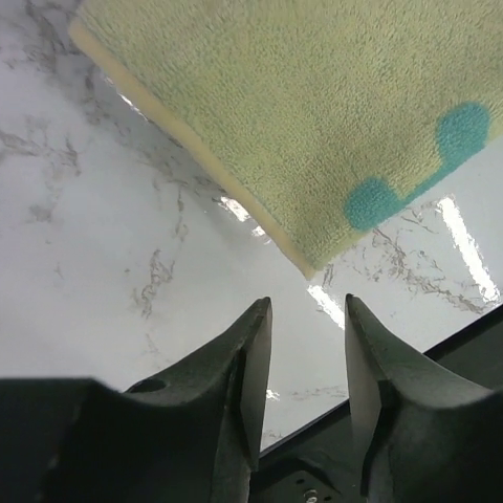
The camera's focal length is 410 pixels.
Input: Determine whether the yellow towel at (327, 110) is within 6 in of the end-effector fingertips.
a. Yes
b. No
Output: a
